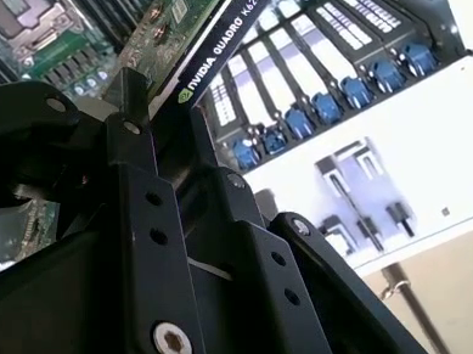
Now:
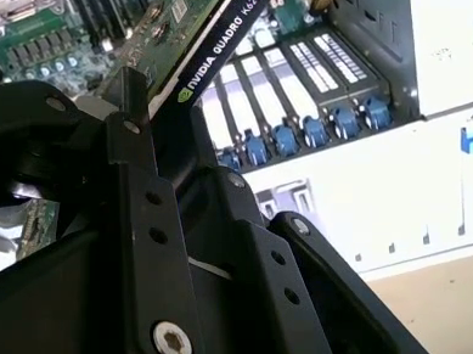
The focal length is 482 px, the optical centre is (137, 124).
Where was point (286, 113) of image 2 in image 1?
[322, 80]
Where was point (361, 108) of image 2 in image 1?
[402, 57]
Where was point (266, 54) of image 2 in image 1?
[294, 23]
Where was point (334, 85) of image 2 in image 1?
[368, 39]
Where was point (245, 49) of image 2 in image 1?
[270, 23]
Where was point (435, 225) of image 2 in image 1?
out of view
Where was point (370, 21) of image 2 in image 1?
out of view
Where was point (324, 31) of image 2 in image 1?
out of view
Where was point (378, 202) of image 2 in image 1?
[455, 149]
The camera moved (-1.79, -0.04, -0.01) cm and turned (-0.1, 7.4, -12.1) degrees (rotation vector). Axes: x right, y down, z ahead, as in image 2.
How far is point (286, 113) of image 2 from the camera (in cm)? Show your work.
In image 1: (322, 80)
Lens distortion: small
Without the rotation = (322, 80) rotated by (0.1, -7.4, 12.1) degrees = (259, 113)
Parallax in x = 259 - 286 = -27 px
Pixels from centre = 259 - 137 = 122 px
Depth = (focal length · move right - pixels from centre · move ahead) / parallax = (482 · (-1.79) - 122 · (-0.01)) / (-27) = (-862.78 - (-1.22)) / (-27) = -861.56 / (-27) = 31.9 cm
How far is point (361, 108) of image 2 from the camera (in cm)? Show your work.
In image 1: (402, 57)
Lens distortion: small
Without the rotation = (402, 57) rotated by (0.1, -7.4, 12.1) degrees = (334, 108)
Parallax in x = 334 - 361 = -27 px
Pixels from centre = 334 - 137 = 197 px
Depth = (focal length · move right - pixels from centre · move ahead) / parallax = (482 · (-1.79) - 197 · (-0.01)) / (-27) = (-862.78 - (-1.97)) / (-27) = -860.81 / (-27) = 31.9 cm
